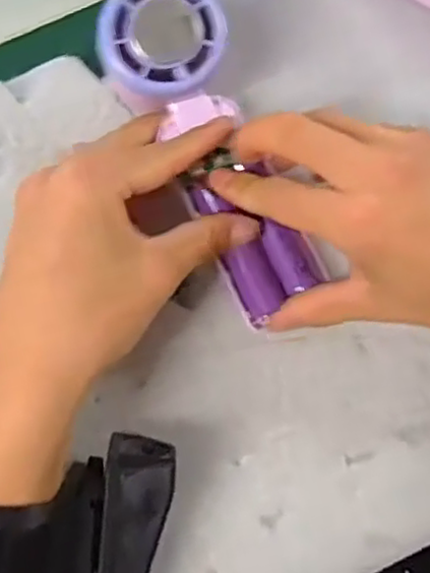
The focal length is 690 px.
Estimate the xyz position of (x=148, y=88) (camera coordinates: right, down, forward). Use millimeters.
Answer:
(-29, -86, 288)

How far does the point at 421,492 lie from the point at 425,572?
33 millimetres

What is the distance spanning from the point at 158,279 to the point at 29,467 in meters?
0.08

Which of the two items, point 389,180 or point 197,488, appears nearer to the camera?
point 389,180

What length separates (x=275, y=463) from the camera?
0.33m

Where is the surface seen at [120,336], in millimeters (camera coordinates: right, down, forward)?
(-36, 18, 265)

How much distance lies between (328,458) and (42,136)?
0.664 ft

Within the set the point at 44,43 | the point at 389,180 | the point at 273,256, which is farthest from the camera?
the point at 44,43

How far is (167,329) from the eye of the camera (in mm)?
334

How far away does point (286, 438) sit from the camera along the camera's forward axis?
0.33 m

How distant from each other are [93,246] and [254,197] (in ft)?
0.24

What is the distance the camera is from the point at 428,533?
33.1cm

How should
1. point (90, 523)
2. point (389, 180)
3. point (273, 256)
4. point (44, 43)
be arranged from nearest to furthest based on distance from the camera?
point (389, 180) < point (90, 523) < point (273, 256) < point (44, 43)

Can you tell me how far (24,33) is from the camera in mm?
362

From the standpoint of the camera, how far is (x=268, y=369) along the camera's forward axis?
0.33m

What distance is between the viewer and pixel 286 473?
1.081 feet

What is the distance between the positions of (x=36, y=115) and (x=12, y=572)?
0.20m

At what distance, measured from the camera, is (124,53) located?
286mm

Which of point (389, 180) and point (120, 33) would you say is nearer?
point (389, 180)

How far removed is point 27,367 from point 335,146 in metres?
0.14

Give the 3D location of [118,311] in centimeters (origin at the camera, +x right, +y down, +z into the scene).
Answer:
(-3.6, 0.9, 26.1)

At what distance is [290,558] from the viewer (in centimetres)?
32.9
